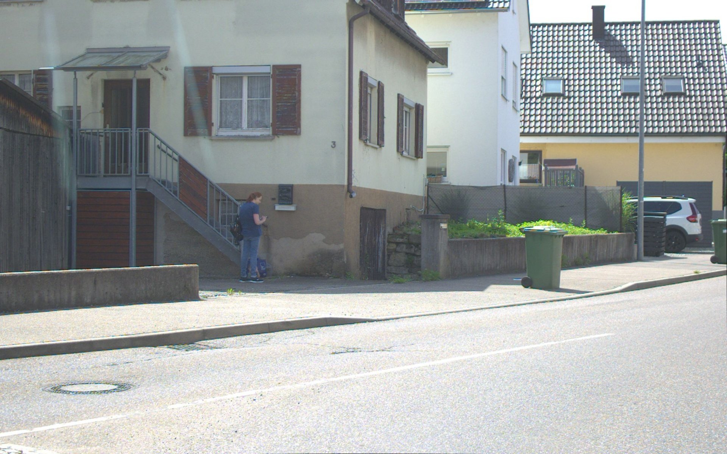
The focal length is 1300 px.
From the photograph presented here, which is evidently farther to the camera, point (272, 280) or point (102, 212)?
point (102, 212)

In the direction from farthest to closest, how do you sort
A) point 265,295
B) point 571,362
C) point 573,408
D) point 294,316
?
point 265,295, point 294,316, point 571,362, point 573,408

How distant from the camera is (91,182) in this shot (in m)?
24.4

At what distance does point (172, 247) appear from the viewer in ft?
82.5

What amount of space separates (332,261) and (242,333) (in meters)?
9.98

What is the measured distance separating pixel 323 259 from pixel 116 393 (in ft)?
47.1

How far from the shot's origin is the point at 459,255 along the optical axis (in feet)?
78.6

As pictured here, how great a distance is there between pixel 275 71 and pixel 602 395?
15697 millimetres

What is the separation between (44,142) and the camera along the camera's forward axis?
22302 mm

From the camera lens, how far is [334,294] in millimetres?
19980

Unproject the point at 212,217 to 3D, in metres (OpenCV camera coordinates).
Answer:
(-2.74, -0.10, 23.92)

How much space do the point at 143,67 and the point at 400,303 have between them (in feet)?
25.2

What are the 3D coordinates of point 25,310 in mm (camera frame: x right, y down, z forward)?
(-3971, 1033, 15340)

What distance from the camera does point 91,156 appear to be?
24.4 metres

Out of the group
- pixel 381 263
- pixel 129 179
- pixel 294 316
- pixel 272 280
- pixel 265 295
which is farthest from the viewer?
pixel 381 263

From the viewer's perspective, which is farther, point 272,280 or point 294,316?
point 272,280

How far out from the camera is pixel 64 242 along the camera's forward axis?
76.4ft

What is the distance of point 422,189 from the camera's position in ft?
102

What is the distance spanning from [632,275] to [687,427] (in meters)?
18.2

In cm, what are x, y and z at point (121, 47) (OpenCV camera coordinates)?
(-469, -341, 2541)

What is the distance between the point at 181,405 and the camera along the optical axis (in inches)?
368

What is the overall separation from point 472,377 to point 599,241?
19.3 m

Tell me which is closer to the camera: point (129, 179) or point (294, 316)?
point (294, 316)
